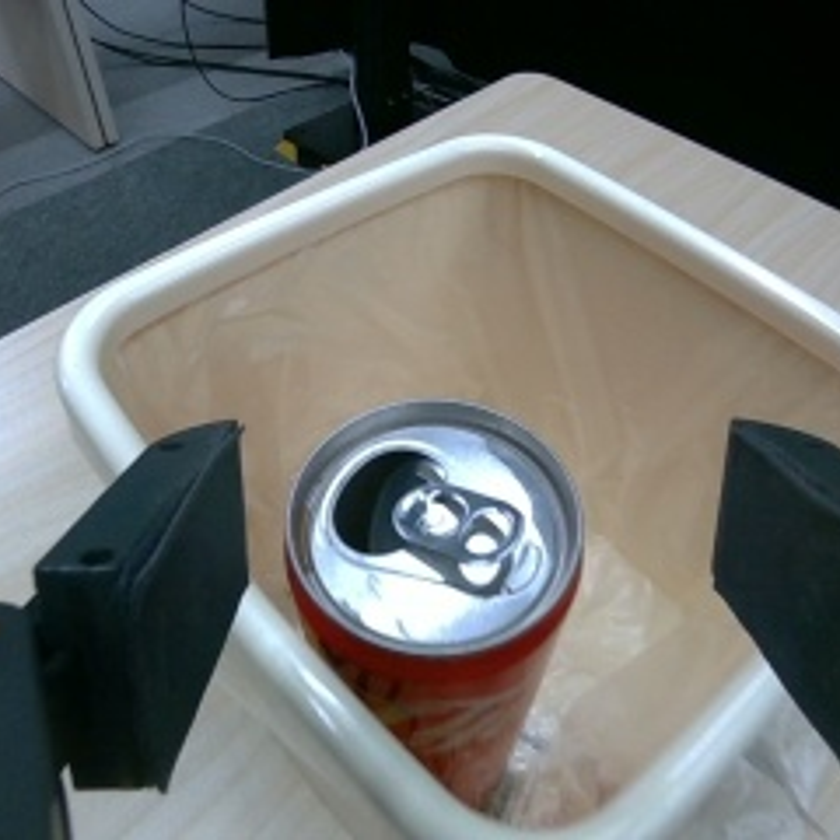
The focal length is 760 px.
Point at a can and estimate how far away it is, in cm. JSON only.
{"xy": [435, 505], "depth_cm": 14.2}
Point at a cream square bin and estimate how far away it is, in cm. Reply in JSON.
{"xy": [474, 274], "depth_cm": 25.3}
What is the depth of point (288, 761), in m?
0.254
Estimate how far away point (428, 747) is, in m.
0.141
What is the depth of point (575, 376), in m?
0.260
